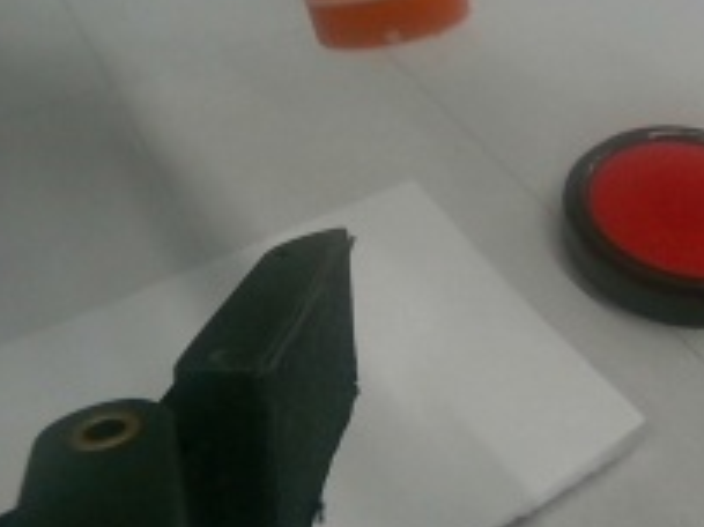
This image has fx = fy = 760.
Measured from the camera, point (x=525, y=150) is twenty-four centimetres away.
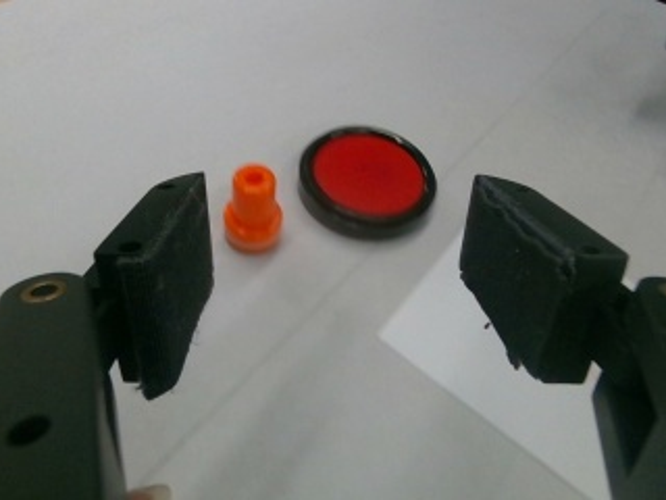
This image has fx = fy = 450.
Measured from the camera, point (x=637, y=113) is thirty-one centimetres away.
